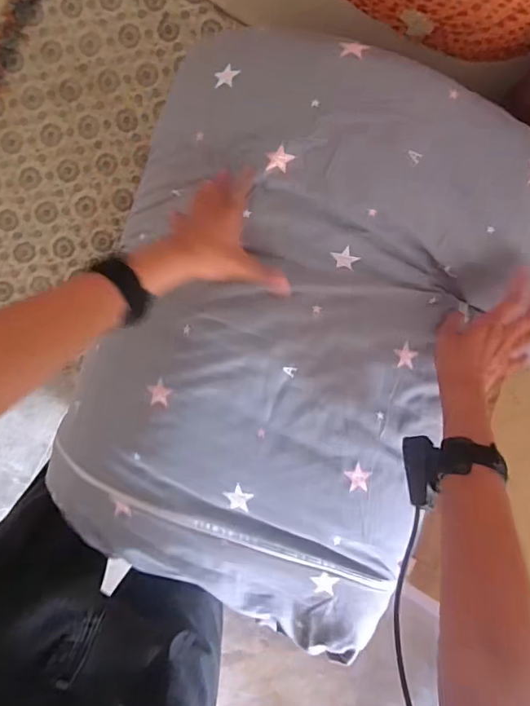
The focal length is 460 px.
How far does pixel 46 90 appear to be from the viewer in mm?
676

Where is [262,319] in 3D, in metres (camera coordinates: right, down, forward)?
(-0.002, -0.039, 0.494)

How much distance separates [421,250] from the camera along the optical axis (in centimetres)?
50.6

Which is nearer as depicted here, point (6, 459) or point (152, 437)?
point (152, 437)

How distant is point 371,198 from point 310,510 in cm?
35.5

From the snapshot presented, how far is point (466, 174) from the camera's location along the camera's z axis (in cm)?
46.5

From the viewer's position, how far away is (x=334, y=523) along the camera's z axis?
532mm

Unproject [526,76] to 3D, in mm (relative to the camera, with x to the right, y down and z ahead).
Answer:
(307, -325, 496)

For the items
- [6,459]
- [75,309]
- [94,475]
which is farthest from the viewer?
[6,459]

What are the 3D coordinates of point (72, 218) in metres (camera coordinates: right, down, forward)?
(-0.309, -0.220, 0.726)

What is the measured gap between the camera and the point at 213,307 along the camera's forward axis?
19.47 inches

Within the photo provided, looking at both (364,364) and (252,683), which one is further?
(252,683)

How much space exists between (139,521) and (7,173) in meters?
0.565

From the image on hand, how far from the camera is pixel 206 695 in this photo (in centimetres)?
55.0

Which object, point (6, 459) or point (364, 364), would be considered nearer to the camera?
point (364, 364)

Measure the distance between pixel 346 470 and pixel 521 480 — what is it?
36.9 centimetres

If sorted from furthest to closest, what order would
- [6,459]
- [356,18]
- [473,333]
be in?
[6,459] → [356,18] → [473,333]

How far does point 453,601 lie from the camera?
38.0 cm

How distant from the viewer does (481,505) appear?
40.6 cm

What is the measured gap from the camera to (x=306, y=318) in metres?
0.496

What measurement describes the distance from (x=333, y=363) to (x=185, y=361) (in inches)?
6.45

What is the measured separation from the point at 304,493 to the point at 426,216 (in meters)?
0.337

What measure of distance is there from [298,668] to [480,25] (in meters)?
1.568
